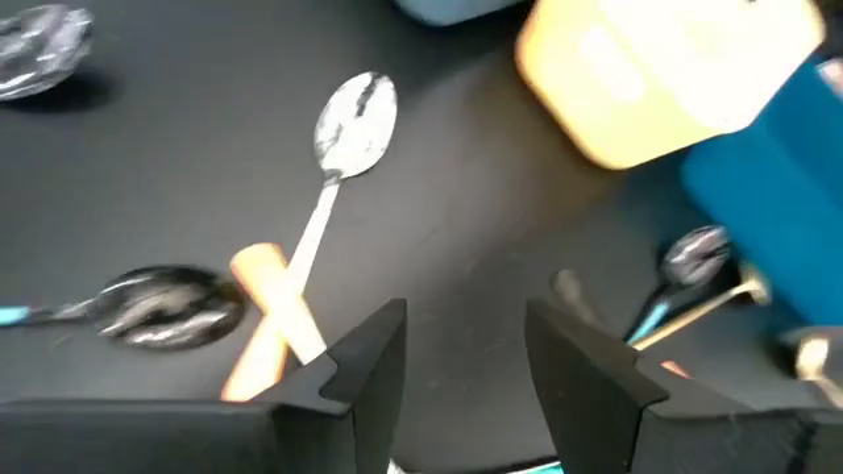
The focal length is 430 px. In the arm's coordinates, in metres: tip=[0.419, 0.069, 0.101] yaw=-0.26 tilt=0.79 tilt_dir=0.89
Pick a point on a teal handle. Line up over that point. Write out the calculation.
Teal handle: pixel (12, 316)
Where the gripper would land: (363, 354)
Gap right in the image ≈ -0.135 m
Gap up in the image ≈ 0.009 m
Image right, in the arm's axes = (cos(yaw), sin(yaw)) = (cos(-0.26), sin(-0.26)) = (0.966, -0.257)
Image up, in the arm's axes = (-sin(yaw), cos(yaw)) = (0.257, 0.966)
Move = gap right * image right + gap up * image up = -0.135 * (0.966, -0.257) + 0.009 * (0.257, 0.966) = (-0.128, 0.043) m
Target = tip + move = (0.419, 0.069) + (-0.128, 0.043) = (0.291, 0.112) m
Distance to move = sqrt((-0.128)^2 + 0.043^2) = 0.135 m
Already lined up (within 0.02 m)? 0.135 >= 0.02, so no
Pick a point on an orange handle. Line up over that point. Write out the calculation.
Orange handle: pixel (266, 352)
Where the gripper would land: (363, 354)
Gap right in the image ≈ -0.043 m
Gap up in the image ≈ -0.001 m
Image right, in the arm's axes = (cos(yaw), sin(yaw)) = (cos(-0.26), sin(-0.26)) = (0.966, -0.257)
Image up, in the arm's axes = (-sin(yaw), cos(yaw)) = (0.257, 0.966)
Move = gap right * image right + gap up * image up = -0.043 * (0.966, -0.257) + (-0.001) * (0.257, 0.966) = (-0.042, 0.010) m
Target = tip + move = (0.419, 0.069) + (-0.042, 0.010) = (0.377, 0.079) m
Distance to move = sqrt((-0.042)^2 + 0.010^2) = 0.043 m
Already lined up (within 0.02 m)? 0.043 >= 0.02, so no
